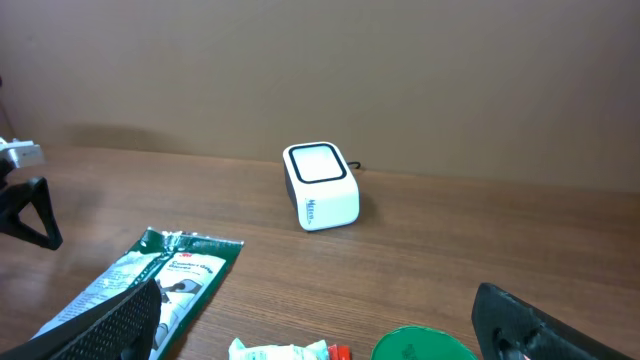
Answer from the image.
How far is it, along the gripper's heading, from the fingertips to the long green packet?
A: 0.23 metres B: 0.14 metres C: 0.05 metres D: 0.08 metres
-> A
Is the gripper more to the left than the long green packet is?
A: No B: Yes
-> A
